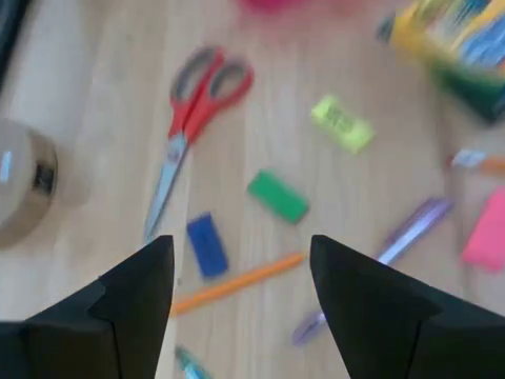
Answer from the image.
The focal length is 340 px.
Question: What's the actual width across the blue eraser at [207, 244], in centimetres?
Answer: ~2.3cm

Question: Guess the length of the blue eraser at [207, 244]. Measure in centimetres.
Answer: ~4.9cm

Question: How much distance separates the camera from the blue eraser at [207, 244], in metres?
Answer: ~0.262m

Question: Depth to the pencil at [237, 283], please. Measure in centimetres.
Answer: ~24.5cm

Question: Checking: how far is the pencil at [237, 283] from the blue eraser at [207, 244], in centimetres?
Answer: ~3.7cm

